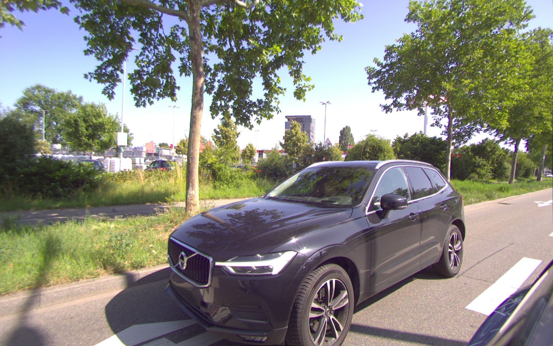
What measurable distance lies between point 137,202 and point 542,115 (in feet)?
94.5

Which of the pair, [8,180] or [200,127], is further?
[8,180]

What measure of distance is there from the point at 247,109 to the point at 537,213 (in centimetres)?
1118

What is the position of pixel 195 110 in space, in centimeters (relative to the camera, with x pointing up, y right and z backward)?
(118, -160, -597)

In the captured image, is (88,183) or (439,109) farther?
(439,109)

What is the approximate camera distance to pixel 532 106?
21.8m

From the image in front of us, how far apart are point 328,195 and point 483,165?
49.6 metres

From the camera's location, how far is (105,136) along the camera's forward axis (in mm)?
30186

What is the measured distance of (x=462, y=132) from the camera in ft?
89.7

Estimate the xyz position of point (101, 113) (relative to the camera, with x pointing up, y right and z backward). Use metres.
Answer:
(5.44, -17.24, -28.75)

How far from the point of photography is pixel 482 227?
764 cm

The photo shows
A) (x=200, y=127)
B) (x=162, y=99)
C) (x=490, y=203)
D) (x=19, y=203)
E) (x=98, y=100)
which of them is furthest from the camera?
(x=98, y=100)

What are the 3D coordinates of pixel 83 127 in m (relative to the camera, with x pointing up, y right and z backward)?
(3.97, -18.73, -28.32)

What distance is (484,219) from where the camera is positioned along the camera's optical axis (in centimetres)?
909

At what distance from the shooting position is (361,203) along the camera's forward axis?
399 centimetres

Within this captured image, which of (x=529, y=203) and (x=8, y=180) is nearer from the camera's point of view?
(x=8, y=180)

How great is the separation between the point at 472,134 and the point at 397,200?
1143 inches

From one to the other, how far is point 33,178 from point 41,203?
1153mm

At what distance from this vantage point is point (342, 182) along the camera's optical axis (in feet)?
14.6

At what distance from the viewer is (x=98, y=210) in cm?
929

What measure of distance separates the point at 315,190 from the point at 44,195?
1058cm

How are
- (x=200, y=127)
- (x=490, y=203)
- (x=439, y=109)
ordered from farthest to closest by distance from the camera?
1. (x=439, y=109)
2. (x=490, y=203)
3. (x=200, y=127)

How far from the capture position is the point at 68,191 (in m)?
11.0
